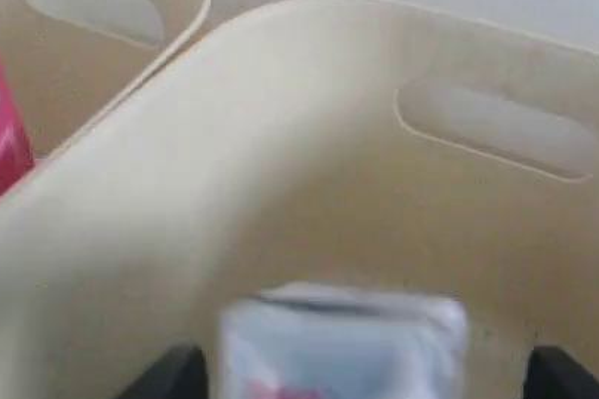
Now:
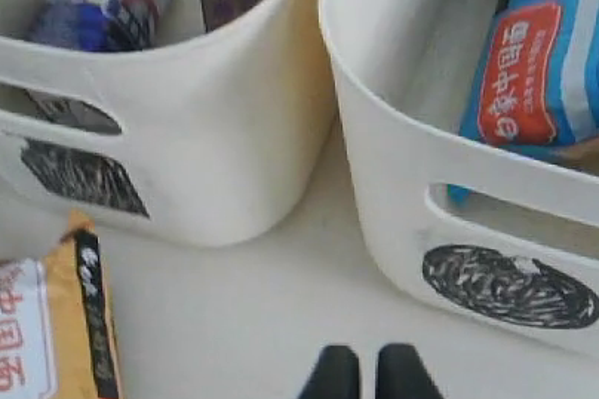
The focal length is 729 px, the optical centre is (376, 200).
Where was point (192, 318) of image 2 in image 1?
out of view
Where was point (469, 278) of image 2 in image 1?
out of view
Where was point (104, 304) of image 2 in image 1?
out of view
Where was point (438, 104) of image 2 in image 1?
out of view
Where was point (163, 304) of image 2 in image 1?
out of view
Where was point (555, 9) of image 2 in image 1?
out of view
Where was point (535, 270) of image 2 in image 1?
out of view
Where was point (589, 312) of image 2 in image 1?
out of view
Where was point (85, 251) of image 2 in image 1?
out of view
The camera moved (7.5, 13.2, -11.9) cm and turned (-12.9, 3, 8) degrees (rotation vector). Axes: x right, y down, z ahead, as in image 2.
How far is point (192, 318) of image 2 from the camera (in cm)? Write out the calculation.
Match in image 1: out of view, so can't triangulate
Estimated depth ≈ 33.2 cm
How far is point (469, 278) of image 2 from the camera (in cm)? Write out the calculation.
Match in image 1: out of view, so can't triangulate
Estimated depth ≈ 27.9 cm
